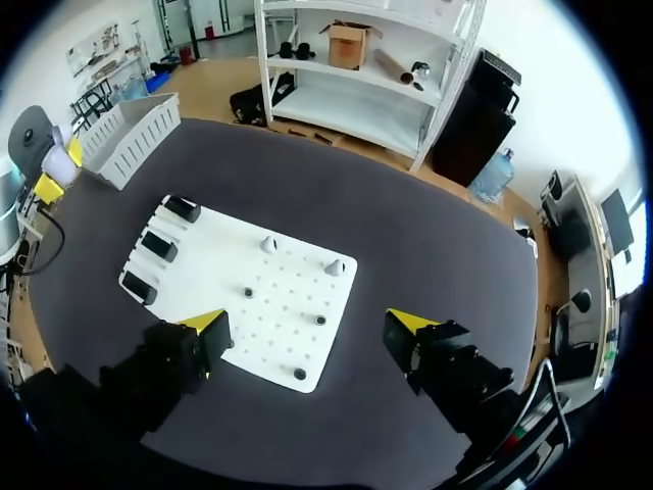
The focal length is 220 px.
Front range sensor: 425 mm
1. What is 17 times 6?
It's 102.
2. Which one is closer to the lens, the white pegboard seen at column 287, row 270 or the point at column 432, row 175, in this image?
The white pegboard seen at column 287, row 270.
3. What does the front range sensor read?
425 mm
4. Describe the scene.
A wide fisheye view looks down on a dark grey table where a white board with holes and a few pegs lies between two black grippers with yellow parts. A light grey plastic basket sits at the table's left edge. Behind the table are a white shelving unit, a black appliance and a desk area on the right.
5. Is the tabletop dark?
Yes, it's dark grey.
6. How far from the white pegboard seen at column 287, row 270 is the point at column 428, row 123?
About 157.1 cm.
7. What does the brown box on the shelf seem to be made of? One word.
Cardboard
